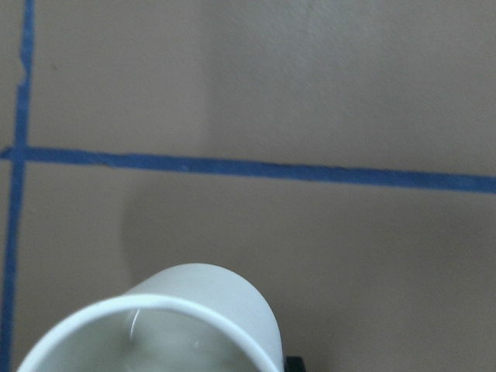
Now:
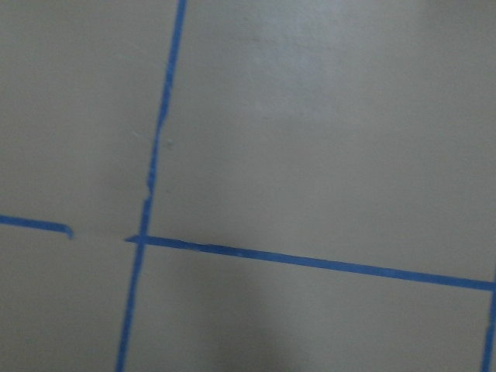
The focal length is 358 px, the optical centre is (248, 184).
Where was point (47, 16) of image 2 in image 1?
out of view
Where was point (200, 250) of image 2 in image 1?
[116, 164]
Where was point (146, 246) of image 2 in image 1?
[26, 164]
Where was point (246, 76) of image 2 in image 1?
out of view
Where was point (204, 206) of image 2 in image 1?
[118, 86]
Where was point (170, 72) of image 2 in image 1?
out of view
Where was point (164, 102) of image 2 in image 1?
out of view
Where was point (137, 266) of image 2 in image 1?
[14, 199]
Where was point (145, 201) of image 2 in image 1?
[20, 89]
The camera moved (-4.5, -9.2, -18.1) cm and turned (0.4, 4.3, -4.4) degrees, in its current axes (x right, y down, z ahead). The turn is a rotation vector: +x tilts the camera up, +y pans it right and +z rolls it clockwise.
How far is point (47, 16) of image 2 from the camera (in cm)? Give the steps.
Same point in image 1: out of view, so can't triangulate
Depth ≈ 40.9 cm
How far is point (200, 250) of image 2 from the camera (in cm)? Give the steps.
Same point in image 1: (116, 164)
Lens distortion: small
Corrected for the turn = (116, 164) rotated by (-0.4, -4.3, 4.4) degrees = (87, 154)
Shift in x = 87 − 200 = -113 px
Pixels from centre = 87 − 248 = -161 px
Depth = (focal length × move right − pixels from centre × move ahead) / shift = (358 × (-4.5) − (-161) × (-18.1)) / (-113) = (-1611 − 2914.1) / (-113) = -4525.1 / (-113) = 40.0 cm
